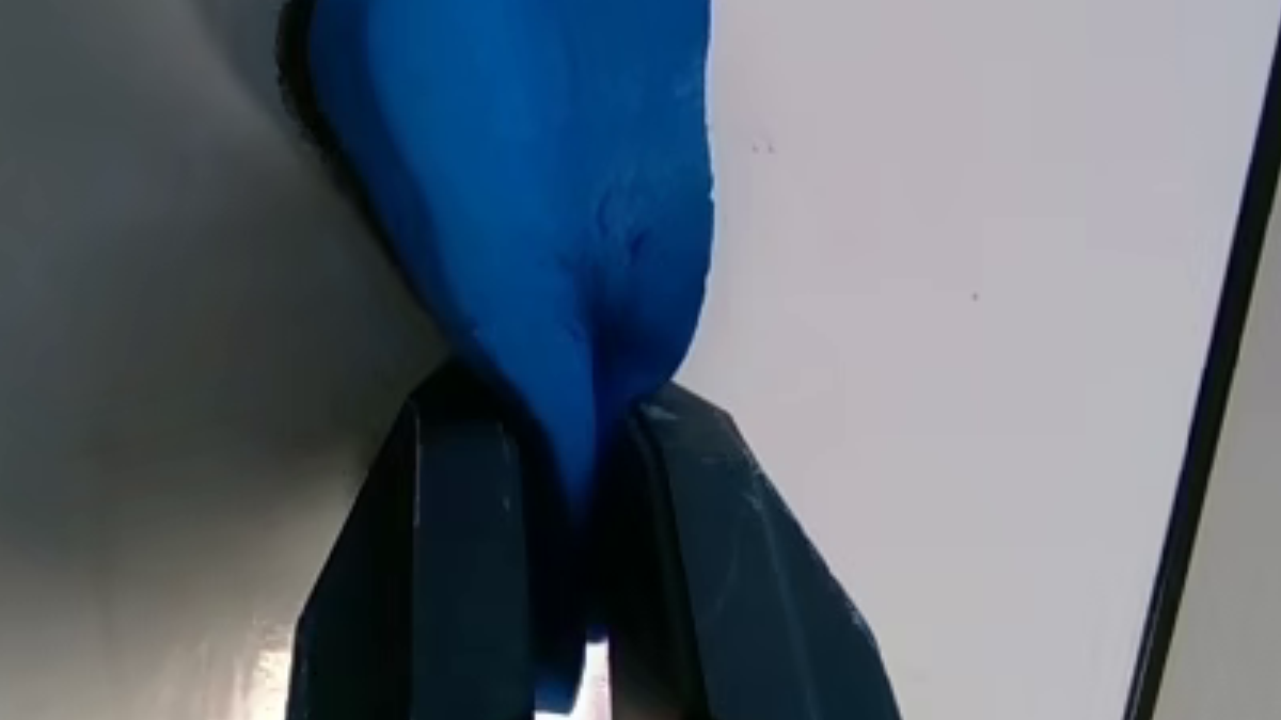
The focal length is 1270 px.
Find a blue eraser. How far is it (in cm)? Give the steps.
Location: (530, 171)
Opposite edges: (405, 280), (705, 85)
Apparent span = √((705 - 405)² + (280 - 85)²) = 358 px
True span ≈ 3.2 cm
Distance from the camera = focal length · true span / apparent span = 1270 · 3.2 / 358 = 11.4 cm
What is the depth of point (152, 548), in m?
0.13
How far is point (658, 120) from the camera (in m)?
0.11
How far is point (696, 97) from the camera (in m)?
0.11
